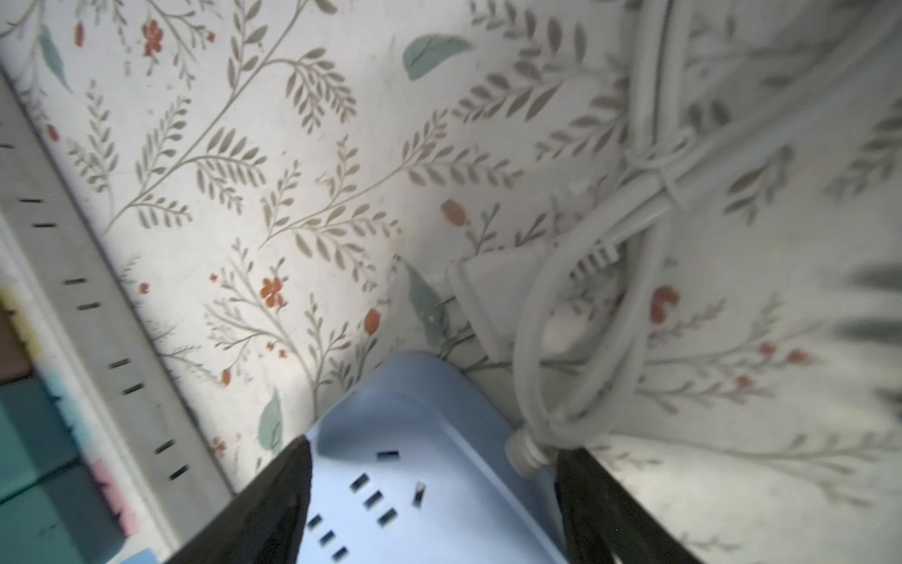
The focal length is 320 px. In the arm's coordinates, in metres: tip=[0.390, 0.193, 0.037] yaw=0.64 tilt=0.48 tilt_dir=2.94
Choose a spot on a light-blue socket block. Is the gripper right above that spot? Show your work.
Light-blue socket block: pixel (415, 405)
Going straight down, the gripper lands at: (430, 455)
Error right in the picture ≈ -0.004 m
Error up in the picture ≈ 0.015 m
Picture right, in the arm's axes = (cos(yaw), sin(yaw)) = (cos(0.64), sin(0.64)) = (0.802, 0.597)
Picture up, in the arm's axes = (-sin(yaw), cos(yaw)) = (-0.597, 0.802)
Move = error right × picture right + error up × picture up = -0.004 × (0.802, 0.597) + 0.015 × (-0.597, 0.802) = (-0.012, 0.010) m
Target = tip + move = (0.390, 0.193) + (-0.012, 0.010) = (0.378, 0.203) m
Distance to move = √((-0.012)² + 0.010²) = 0.016 m
Lined up (within 0.02 m)? 0.016 < 0.02, so yes
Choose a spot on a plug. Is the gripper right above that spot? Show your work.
Plug: pixel (481, 298)
Going straight down, the gripper lands at: (430, 455)
Error right in the picture ≈ 0.011 m
Error up in the picture ≈ 0.042 m
Picture right, in the arm's axes = (cos(yaw), sin(yaw)) = (cos(0.64), sin(0.64)) = (0.802, 0.597)
Picture up, in the arm's axes = (-sin(yaw), cos(yaw)) = (-0.597, 0.802)
Move = error right × picture right + error up × picture up = 0.011 × (0.802, 0.597) + 0.042 × (-0.597, 0.802) = (-0.016, 0.040) m
Target = tip + move = (0.390, 0.193) + (-0.016, 0.040) = (0.374, 0.233) m
Distance to move = √((-0.016)² + 0.040²) = 0.043 m
Lined up (within 0.02 m)? 0.043 ≥ 0.02, so no
